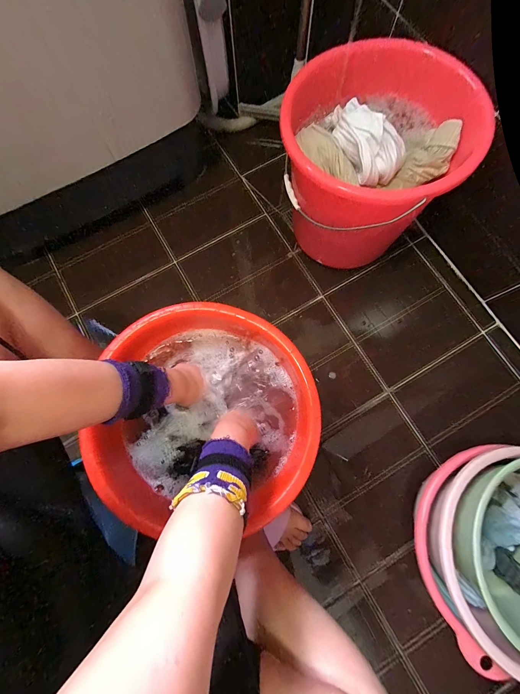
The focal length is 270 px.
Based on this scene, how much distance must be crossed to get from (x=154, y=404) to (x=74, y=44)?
479mm

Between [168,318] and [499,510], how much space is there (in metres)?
0.713

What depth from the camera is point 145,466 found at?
0.461 metres

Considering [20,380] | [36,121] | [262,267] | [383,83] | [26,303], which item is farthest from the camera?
[262,267]

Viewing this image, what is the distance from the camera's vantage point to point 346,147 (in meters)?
0.498

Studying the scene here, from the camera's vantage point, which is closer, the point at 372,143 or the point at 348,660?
the point at 348,660

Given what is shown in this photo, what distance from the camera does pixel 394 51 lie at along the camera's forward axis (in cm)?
50.1

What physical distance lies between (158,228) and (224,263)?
9.50 inches

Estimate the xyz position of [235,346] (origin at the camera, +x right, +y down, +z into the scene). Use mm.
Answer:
(-45, 0, 505)

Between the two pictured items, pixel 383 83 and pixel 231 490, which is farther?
pixel 383 83

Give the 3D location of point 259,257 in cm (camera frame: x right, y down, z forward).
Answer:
(-0.3, -25.4, 77.7)

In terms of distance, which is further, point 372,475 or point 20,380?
point 372,475

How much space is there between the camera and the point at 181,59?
47.9cm

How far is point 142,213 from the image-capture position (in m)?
0.778

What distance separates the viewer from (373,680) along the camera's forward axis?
300 millimetres

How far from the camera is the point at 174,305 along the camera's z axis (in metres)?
0.440

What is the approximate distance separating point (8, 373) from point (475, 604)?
30.08 inches

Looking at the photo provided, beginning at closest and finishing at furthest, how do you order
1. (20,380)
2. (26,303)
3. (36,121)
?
(20,380) → (26,303) → (36,121)

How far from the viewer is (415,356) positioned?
2.370ft

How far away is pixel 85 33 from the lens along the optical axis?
346 mm

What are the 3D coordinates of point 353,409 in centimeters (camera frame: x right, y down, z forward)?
(23.2, 15.6, 68.1)

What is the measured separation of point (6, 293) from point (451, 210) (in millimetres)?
953

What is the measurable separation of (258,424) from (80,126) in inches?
24.43
